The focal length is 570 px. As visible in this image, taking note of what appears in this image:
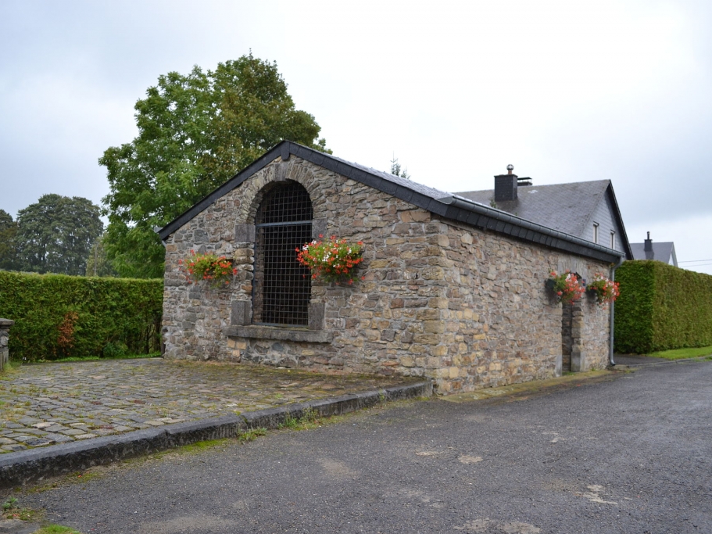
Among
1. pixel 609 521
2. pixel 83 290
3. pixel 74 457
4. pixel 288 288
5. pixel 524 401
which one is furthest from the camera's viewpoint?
pixel 83 290

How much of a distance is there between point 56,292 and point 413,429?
925 cm

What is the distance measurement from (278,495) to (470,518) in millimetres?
1224

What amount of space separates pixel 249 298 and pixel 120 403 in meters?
4.47

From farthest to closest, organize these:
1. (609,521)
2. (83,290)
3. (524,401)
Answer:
(83,290)
(524,401)
(609,521)

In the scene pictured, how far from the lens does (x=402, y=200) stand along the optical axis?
8.38m

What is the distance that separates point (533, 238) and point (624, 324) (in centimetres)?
882

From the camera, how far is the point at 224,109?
24.0 meters

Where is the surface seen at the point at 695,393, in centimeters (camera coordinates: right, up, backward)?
(535, -199, -903)

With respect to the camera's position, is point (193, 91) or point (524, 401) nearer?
point (524, 401)

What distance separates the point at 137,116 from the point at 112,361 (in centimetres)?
1568

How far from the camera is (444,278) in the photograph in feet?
26.3

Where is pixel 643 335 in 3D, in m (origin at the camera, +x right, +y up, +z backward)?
(8.48, -2.00, -16.91)

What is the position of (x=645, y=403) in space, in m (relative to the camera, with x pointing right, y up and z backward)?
(4.03, -1.90, -7.98)

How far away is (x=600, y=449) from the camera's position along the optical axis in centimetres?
522

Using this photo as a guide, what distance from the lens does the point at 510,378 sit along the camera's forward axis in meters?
9.77

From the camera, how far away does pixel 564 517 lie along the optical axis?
136 inches

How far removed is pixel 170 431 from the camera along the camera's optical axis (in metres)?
4.70

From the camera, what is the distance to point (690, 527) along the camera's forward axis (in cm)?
333

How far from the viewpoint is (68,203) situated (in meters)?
44.9

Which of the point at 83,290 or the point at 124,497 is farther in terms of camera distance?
the point at 83,290

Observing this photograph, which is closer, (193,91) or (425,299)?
(425,299)

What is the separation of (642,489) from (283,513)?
2551 mm
